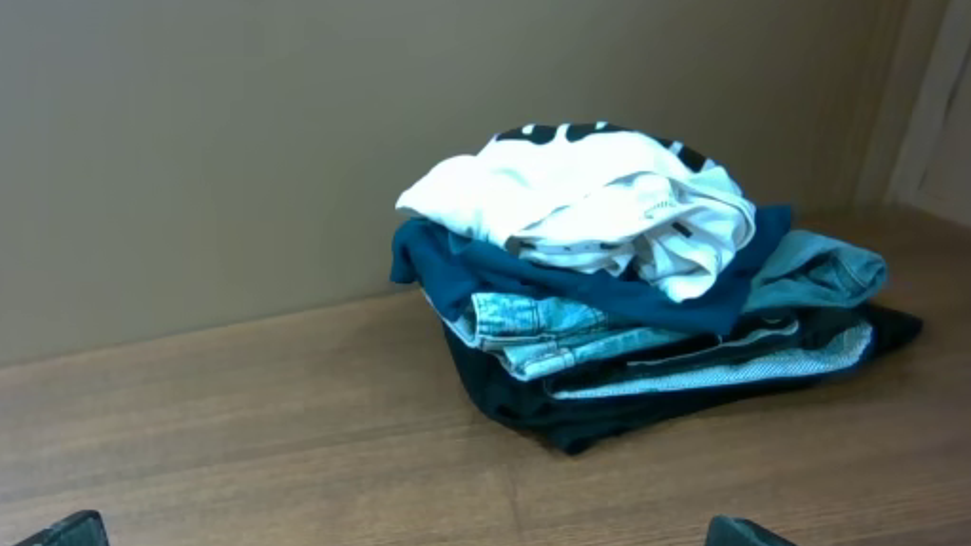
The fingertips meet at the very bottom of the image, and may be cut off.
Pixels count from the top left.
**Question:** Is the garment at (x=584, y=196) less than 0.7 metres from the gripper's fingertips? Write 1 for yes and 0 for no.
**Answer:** 1

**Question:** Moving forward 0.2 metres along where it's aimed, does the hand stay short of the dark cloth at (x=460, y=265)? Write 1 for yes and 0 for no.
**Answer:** 1

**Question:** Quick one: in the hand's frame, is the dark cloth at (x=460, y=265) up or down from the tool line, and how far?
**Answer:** down by 0.071 metres

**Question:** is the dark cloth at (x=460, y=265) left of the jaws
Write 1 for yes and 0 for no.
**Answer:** 0

